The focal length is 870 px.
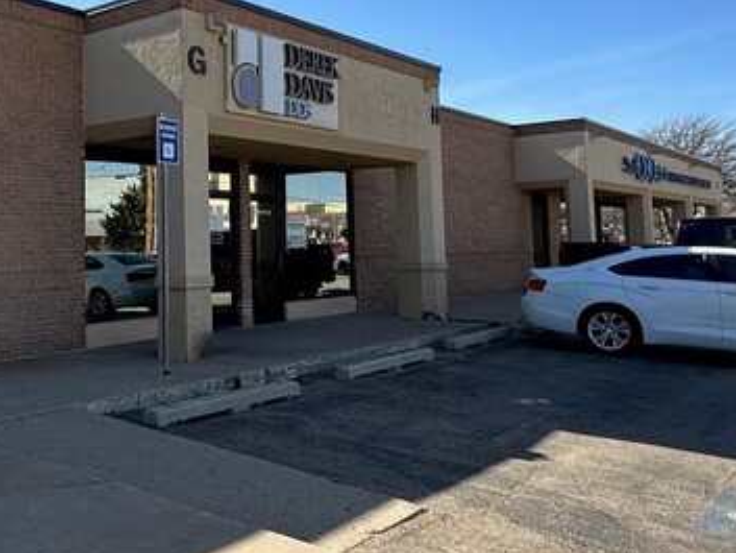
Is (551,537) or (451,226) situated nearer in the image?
(551,537)

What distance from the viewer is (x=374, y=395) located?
982 cm

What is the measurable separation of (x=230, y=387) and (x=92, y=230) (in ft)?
13.6

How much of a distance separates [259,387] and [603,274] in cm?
638

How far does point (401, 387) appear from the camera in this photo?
10.5 m

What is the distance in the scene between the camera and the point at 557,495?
21.4 feet

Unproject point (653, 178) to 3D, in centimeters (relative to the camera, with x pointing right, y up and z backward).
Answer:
(865, 331, -3091)

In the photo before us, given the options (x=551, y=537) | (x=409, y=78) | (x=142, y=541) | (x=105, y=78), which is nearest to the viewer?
(x=142, y=541)

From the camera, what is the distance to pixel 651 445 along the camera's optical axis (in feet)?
27.0

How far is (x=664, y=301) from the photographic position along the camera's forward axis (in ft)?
43.2

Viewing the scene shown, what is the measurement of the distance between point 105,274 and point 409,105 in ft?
21.2

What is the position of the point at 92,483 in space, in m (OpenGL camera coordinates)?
(-1.83, -1.37, -5.73)

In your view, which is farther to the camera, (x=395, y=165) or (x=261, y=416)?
(x=395, y=165)

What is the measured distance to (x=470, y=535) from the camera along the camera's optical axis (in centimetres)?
556

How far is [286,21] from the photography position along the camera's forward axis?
1289cm

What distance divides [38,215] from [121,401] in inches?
154

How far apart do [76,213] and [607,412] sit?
22.2ft

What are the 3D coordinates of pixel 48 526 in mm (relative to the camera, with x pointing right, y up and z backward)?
(-1807, -1421, -4849)

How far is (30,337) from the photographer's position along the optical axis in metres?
10.8

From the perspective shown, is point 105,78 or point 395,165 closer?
point 105,78

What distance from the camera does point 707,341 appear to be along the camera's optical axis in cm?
1288

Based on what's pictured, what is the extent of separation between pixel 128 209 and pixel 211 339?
2.72 meters

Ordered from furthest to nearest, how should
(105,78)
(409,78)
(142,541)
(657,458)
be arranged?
(409,78), (105,78), (657,458), (142,541)
